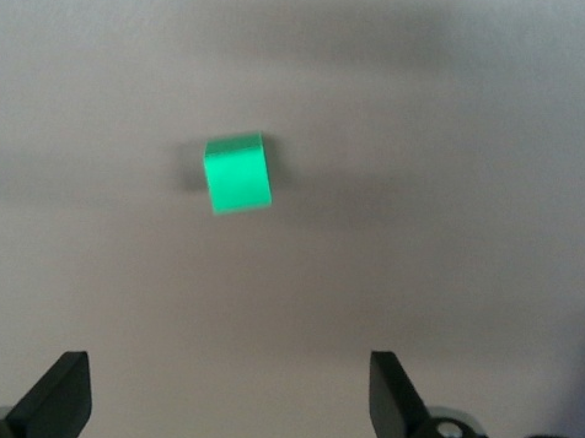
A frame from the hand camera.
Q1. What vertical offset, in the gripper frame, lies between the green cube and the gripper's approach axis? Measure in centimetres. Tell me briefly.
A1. Move 6.8 centimeters up.

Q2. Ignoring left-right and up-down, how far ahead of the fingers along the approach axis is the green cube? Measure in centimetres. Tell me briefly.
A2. 11.2 centimeters or so.

